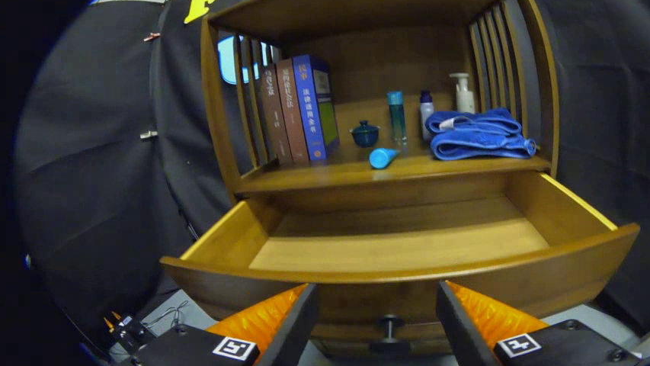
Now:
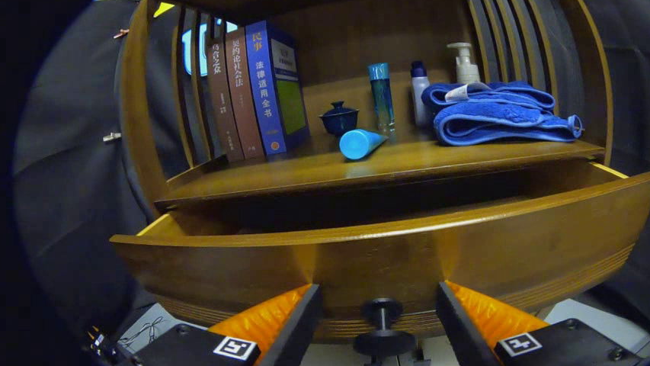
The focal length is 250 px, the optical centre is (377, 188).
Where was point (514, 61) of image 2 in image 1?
[500, 90]
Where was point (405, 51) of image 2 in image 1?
[416, 75]
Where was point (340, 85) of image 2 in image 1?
[364, 104]
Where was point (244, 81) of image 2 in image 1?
[293, 103]
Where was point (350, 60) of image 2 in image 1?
[373, 82]
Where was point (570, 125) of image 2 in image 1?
[526, 146]
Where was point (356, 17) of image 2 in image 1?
[378, 47]
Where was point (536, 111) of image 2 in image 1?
[501, 137]
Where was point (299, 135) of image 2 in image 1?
[333, 144]
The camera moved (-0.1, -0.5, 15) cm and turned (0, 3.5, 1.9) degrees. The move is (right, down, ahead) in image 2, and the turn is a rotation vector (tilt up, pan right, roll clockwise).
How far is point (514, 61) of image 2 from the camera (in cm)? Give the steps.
Match in image 1: (500, 90)
Lens distortion: too large to triangulate
Estimated depth ≈ 32.2 cm
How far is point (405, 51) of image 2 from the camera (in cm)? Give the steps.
Match in image 1: (416, 75)
Lens distortion: too large to triangulate
Estimated depth ≈ 45.5 cm
